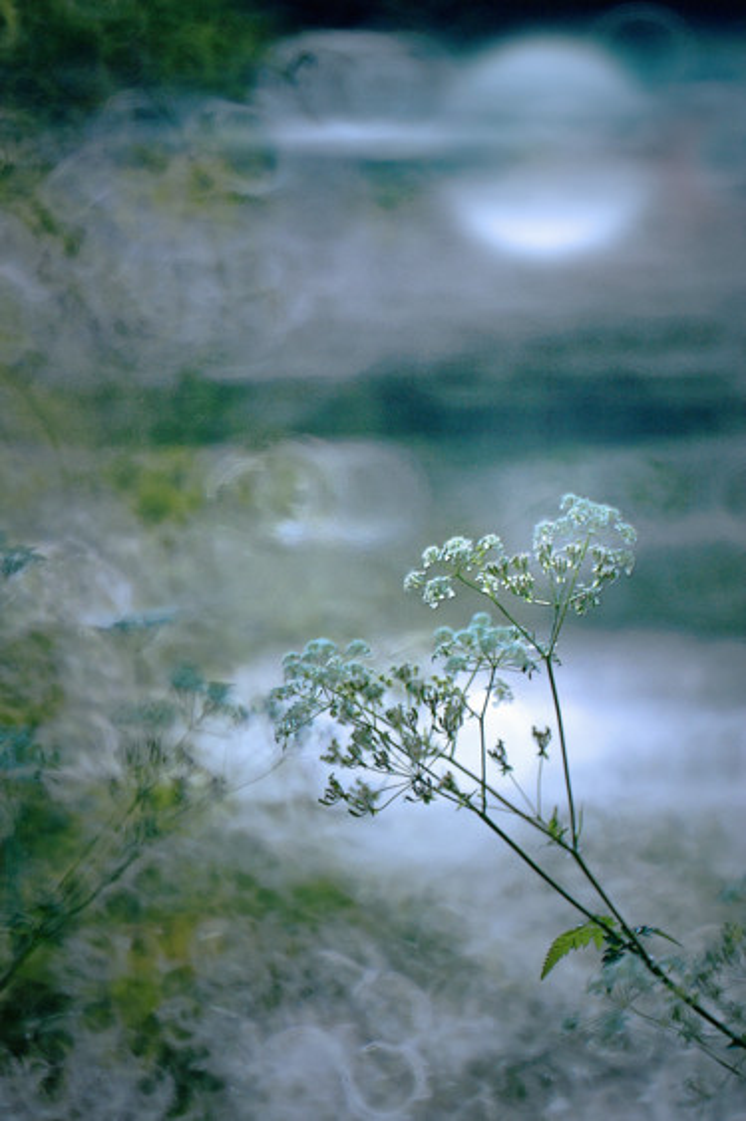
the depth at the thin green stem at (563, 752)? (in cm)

56.4 cm.

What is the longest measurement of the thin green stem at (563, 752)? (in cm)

6.4 cm.

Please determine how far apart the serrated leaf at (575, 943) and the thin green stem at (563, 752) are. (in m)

0.062 m.

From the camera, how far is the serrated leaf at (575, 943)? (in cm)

56.6 cm.

